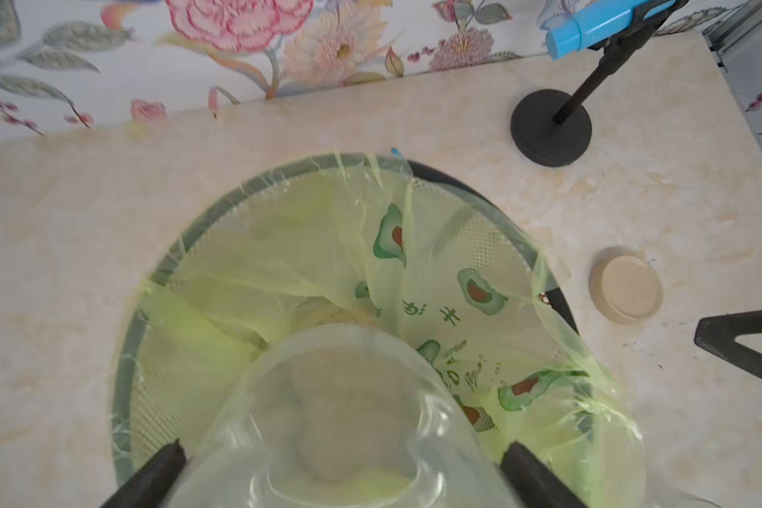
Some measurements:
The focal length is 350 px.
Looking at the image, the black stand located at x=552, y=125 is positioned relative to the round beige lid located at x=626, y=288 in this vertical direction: up.
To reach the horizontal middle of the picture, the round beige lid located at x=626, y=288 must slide left.
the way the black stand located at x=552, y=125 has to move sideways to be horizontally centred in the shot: left.
